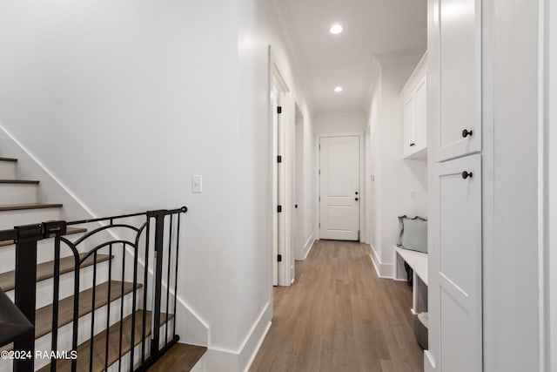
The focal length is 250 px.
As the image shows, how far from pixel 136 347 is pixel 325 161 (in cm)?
496

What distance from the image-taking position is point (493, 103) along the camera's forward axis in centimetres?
92

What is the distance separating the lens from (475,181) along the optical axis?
1021 millimetres

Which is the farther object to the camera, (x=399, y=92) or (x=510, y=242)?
(x=399, y=92)

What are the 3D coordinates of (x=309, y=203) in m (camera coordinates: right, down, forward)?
(0.60, 0.34, 4.91)

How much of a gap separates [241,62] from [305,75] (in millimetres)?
2675

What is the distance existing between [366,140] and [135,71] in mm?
4700

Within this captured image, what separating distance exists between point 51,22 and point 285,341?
10.0 feet

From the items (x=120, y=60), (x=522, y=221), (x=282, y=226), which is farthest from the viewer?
(x=282, y=226)

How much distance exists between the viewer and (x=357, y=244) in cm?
542

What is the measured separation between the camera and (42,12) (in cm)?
199

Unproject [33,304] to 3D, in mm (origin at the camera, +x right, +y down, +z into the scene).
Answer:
(-840, 406, 874)

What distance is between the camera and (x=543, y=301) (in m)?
0.68

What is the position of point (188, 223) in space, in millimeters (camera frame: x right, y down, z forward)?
(-578, 240, 1634)

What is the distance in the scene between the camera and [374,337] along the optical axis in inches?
79.4

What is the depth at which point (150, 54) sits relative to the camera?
1723 mm

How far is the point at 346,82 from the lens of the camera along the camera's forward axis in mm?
4250

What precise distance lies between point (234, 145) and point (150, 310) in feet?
4.10

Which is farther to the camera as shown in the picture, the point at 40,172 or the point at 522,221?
the point at 40,172

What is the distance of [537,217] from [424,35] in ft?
10.1

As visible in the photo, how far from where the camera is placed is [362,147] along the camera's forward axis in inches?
220

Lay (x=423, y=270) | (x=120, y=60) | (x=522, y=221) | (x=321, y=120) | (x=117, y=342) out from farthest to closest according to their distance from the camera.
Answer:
(x=321, y=120), (x=423, y=270), (x=120, y=60), (x=117, y=342), (x=522, y=221)

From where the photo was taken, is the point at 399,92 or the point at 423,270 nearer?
the point at 423,270
